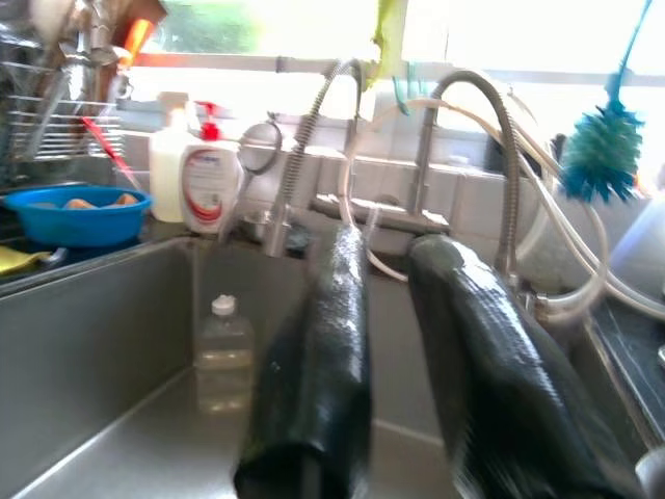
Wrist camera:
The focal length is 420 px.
Before I do anything, I need to know how wide the bottle seen at x=224, y=338 is. Roughly is fine. 8 cm
